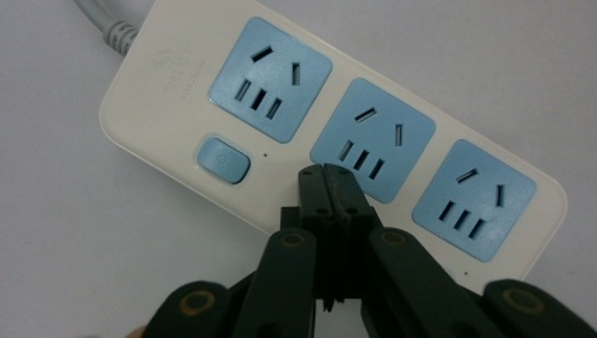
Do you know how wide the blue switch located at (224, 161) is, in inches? The blue switch located at (224, 161): about 0.4 inches.
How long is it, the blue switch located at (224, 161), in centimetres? Around 1.8 centimetres long.
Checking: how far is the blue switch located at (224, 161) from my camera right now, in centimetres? 11.2 centimetres or so.
